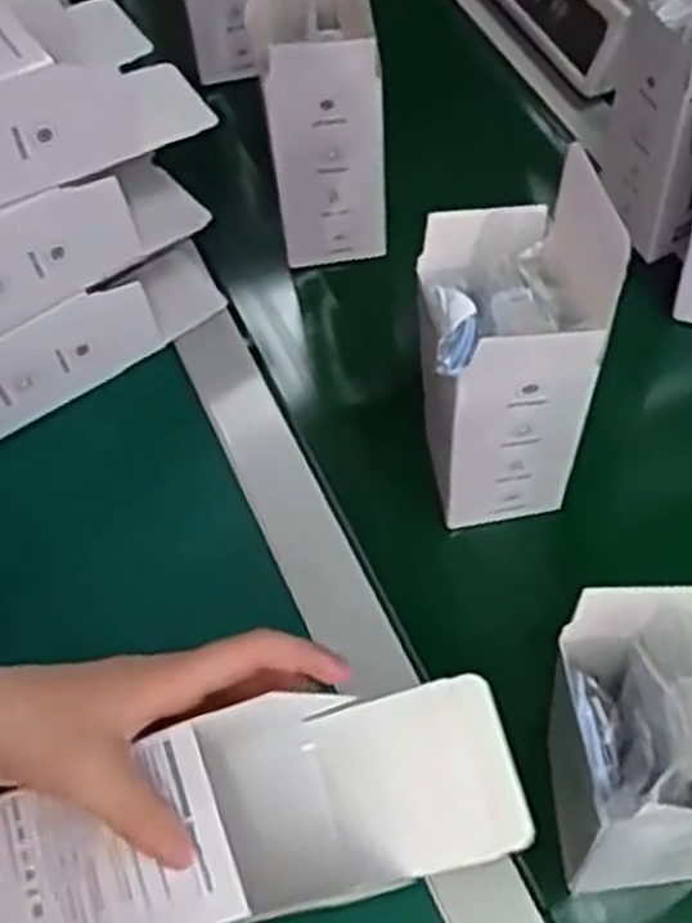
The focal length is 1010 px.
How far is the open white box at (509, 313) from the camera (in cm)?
53.9
